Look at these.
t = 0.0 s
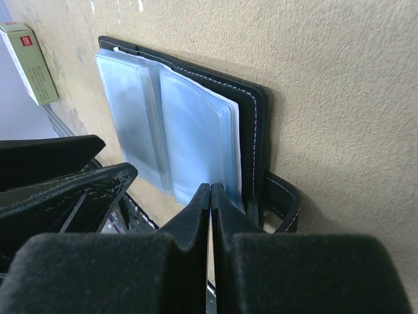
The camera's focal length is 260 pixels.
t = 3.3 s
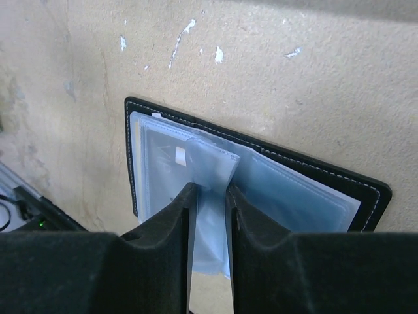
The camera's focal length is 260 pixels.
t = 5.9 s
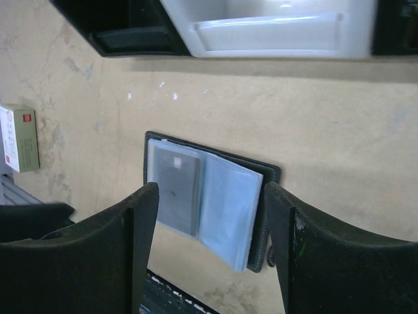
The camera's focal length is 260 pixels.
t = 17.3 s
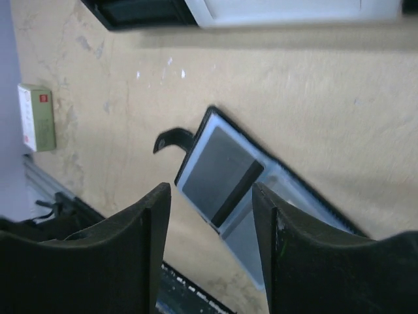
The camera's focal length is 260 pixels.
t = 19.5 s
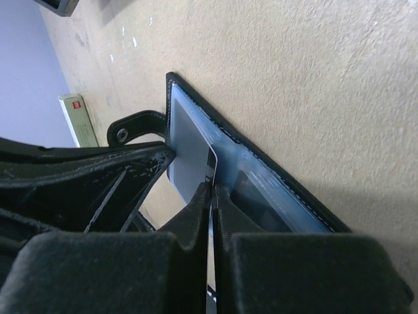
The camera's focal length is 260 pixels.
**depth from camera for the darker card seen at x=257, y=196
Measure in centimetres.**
about 11.6 centimeters

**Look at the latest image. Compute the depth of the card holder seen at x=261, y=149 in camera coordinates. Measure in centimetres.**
about 12.0 centimeters

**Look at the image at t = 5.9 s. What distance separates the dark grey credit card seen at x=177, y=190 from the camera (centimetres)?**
about 26.4 centimeters

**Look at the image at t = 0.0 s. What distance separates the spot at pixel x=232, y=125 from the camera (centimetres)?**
about 10.4 centimeters

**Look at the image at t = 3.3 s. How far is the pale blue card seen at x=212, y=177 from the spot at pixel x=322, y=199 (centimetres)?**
about 5.7 centimeters

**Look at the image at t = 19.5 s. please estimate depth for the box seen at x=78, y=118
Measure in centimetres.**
about 47.6 centimeters

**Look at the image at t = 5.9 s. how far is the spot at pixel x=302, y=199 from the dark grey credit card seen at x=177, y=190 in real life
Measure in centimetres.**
about 12.3 centimeters

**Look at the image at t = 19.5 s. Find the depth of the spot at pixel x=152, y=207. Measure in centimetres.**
about 33.3 centimeters

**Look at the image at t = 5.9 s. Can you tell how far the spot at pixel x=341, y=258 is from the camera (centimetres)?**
about 6.3 centimeters

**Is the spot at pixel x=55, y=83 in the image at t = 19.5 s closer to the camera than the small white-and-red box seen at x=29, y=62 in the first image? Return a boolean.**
false

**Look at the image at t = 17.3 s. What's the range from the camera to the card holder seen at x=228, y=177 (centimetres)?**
about 21.9 centimeters

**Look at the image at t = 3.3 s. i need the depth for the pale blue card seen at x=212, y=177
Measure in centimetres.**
about 14.1 centimeters

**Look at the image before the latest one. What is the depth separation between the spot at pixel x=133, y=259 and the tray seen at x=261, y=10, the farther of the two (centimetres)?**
about 6.9 centimeters

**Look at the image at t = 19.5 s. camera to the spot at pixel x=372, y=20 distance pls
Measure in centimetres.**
about 6.7 centimeters

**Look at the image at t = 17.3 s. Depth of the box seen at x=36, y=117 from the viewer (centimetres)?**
about 44.3 centimeters

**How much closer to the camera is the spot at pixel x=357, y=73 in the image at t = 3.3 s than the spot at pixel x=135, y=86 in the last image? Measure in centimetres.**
12.9 centimeters

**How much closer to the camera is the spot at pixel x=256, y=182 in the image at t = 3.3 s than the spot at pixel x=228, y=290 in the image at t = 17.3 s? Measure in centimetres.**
13.4 centimeters

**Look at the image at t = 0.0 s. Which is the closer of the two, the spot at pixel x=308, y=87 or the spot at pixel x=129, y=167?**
the spot at pixel x=308, y=87

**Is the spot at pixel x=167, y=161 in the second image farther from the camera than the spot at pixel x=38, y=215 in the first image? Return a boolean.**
true

